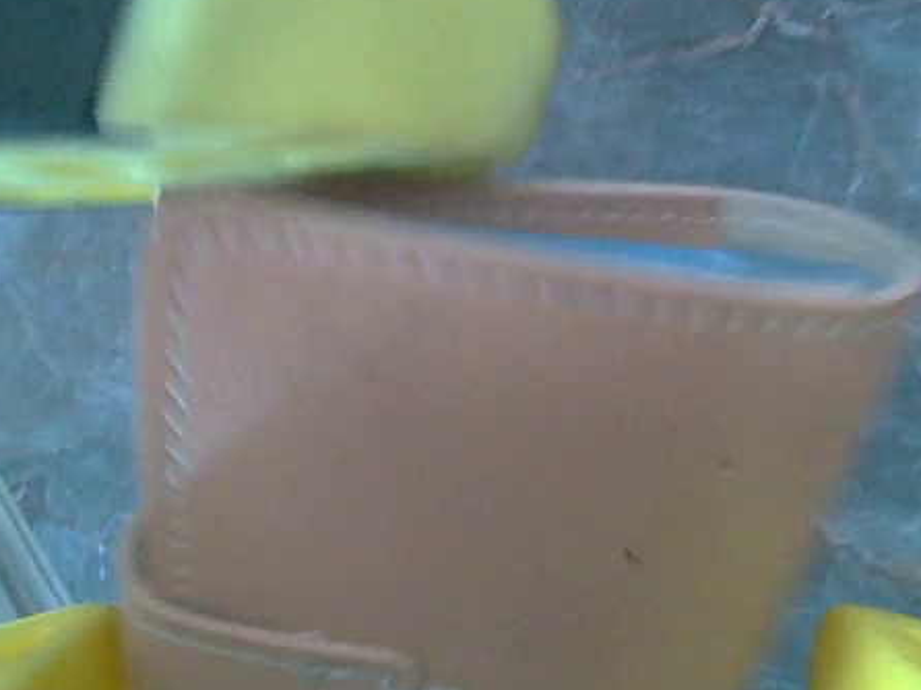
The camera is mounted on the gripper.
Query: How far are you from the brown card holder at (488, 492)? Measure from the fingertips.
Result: Around 3.0 cm, I'd say.
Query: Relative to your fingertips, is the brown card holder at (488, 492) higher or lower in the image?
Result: In the image, the brown card holder at (488, 492) appears higher than the fingertips.
